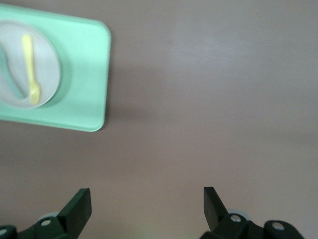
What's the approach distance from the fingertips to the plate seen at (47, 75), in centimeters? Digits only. 32.4
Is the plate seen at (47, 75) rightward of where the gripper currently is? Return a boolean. false
